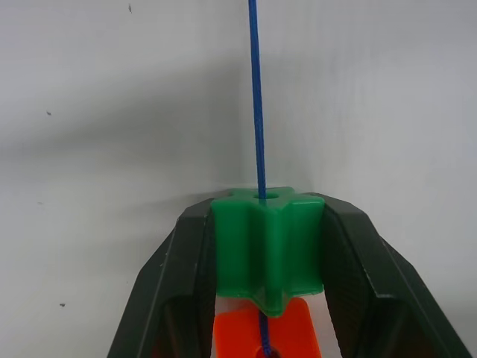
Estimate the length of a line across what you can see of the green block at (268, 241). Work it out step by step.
Actual span ~ 3.6 cm
Edges: (267, 190), (271, 316)
Span in pixels = sqrt((271 - 267)**2 + (316 - 190)**2) = 126 px
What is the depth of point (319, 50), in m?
0.093
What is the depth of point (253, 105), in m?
0.096
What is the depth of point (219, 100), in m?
0.096
